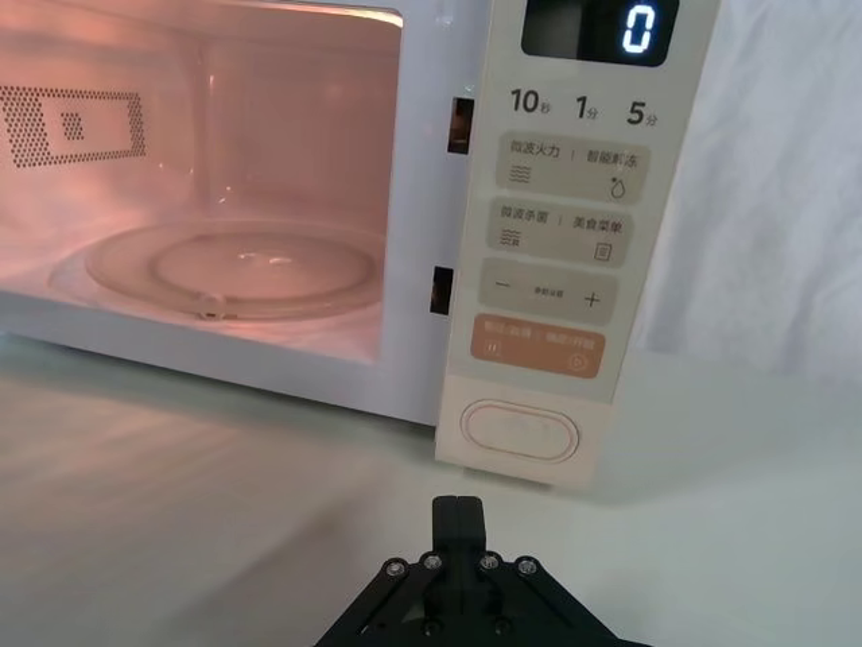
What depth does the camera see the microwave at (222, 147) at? roughly 55.7 cm
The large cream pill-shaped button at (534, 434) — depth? roughly 26.2 cm
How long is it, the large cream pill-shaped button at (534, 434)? roughly 5.7 cm
